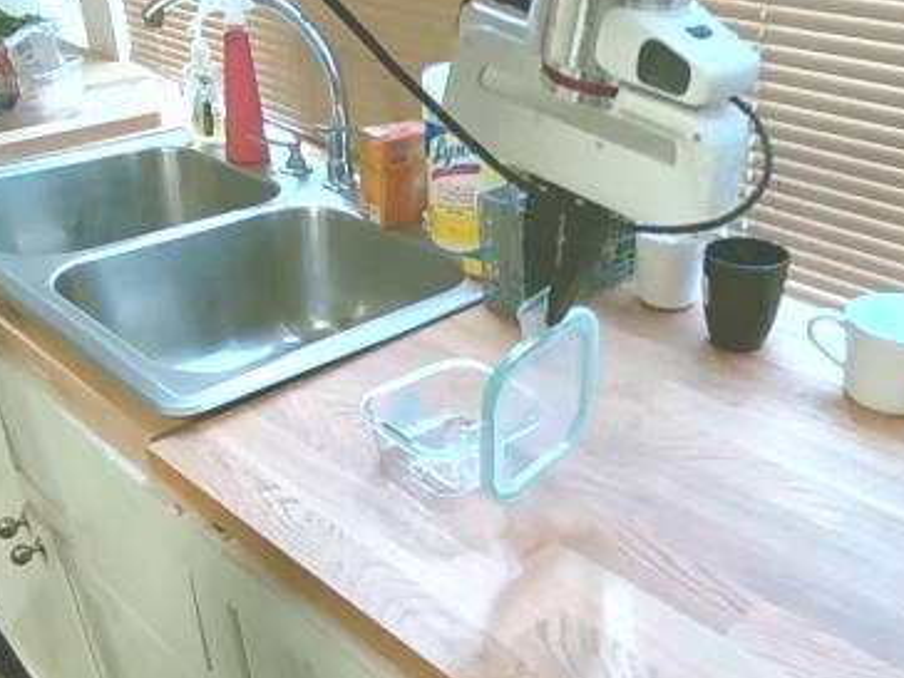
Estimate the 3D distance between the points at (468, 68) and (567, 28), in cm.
10.2
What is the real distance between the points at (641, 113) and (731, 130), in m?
0.050
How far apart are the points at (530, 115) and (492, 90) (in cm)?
3.1
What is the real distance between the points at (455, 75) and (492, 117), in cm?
3.7
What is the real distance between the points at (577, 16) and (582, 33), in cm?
0.9
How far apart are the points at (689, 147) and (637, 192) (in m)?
0.044
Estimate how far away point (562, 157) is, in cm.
57.4
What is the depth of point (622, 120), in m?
0.543
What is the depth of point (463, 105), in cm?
60.7
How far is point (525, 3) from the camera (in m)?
0.566
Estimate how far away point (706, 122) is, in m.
0.502
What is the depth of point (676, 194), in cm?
53.6
